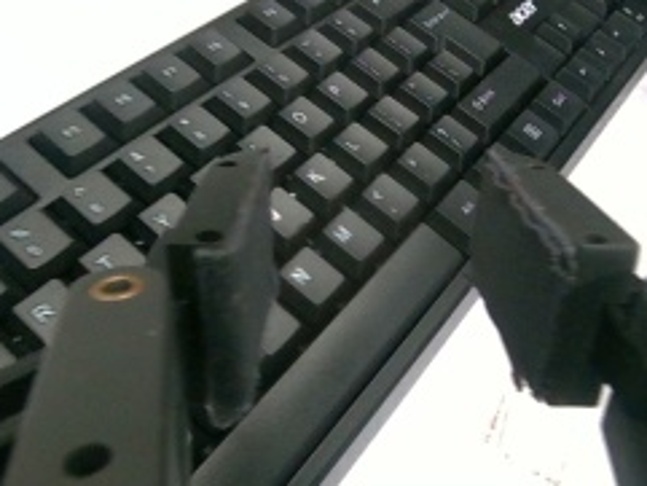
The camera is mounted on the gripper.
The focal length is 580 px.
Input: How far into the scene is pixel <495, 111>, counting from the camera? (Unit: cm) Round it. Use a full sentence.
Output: From the lens, pixel <495, 111> is about 21 centimeters away.
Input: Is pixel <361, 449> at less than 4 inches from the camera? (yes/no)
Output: No.
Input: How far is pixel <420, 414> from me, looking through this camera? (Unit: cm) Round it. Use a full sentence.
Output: From the viewpoint of this photo, pixel <420, 414> is 16 centimeters away.
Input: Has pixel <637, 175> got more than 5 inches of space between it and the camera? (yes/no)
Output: Yes.
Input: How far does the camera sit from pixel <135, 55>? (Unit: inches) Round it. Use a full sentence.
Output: The distance from the camera to pixel <135, 55> is 9 inches.
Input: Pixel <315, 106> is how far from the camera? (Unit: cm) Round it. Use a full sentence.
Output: From the viewpoint of this photo, pixel <315, 106> is 19 centimeters away.
